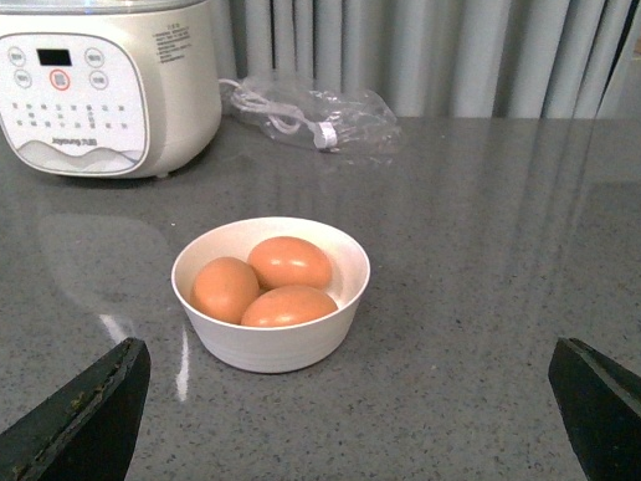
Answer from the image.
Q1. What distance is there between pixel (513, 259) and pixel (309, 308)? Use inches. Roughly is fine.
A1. 8 inches

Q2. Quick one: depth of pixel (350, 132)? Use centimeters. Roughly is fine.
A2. 59 centimeters

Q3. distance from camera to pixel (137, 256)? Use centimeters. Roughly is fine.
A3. 39 centimeters

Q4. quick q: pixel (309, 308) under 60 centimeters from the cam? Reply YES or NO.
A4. YES

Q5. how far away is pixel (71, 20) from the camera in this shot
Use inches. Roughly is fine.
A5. 16 inches

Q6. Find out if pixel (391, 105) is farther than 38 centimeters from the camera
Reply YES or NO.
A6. YES

